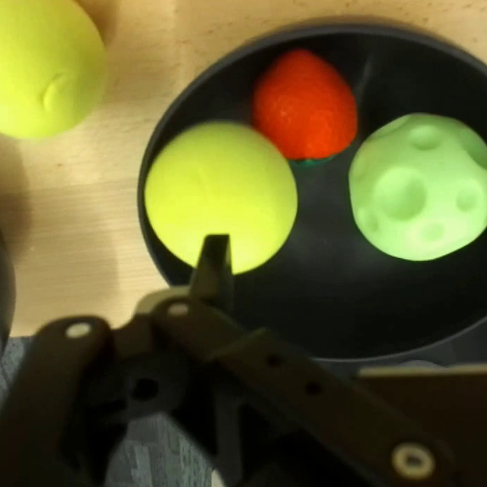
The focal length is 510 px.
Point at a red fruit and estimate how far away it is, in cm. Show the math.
Position in the image: (303, 103)
Edges: (267, 71), (345, 147)
Span in the image = sqrt((345 - 267)^2 + (147 - 71)^2) = 109 px
Actual span: about 4.5 cm
Distance = focal length * actual span / span in the image = 510 * 4.5 / 109 = 21.1 cm
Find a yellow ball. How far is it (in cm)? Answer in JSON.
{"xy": [20, 54], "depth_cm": 18.3}
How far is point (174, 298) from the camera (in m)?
0.114
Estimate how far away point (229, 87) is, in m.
0.212
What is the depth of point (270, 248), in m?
0.207
